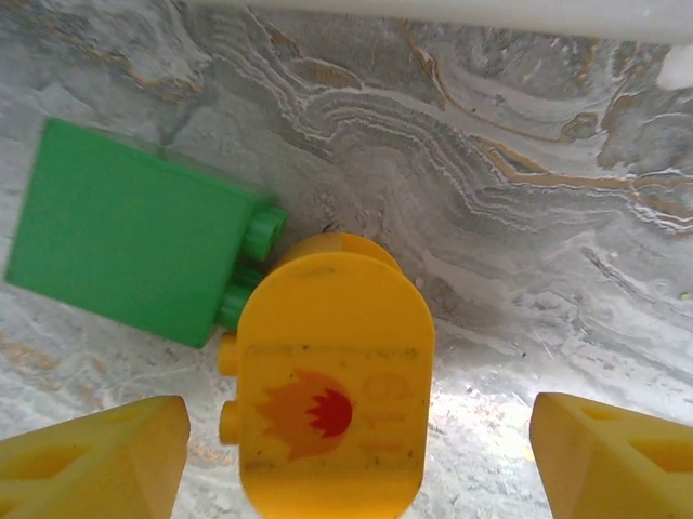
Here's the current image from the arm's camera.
> To put a marker next to the green lego near (x=131, y=244) on the side nearest the yellow lego near (x=331, y=378), should it go on the left or right of the green lego near (x=131, y=244) in the photo?
right
> Would a robot be mistaken if it reported that the green lego near (x=131, y=244) appears right of the yellow lego near (x=331, y=378) in the camera image?
yes
> Counting pixel rows from the top of the image, which of the green lego near (x=131, y=244) or the yellow lego near (x=331, y=378) has the higher row index?
the yellow lego
> Moving your eyes upward from the bottom of the picture, which do you hit first: the green lego near (x=131, y=244) or the yellow lego near (x=331, y=378)?
the yellow lego
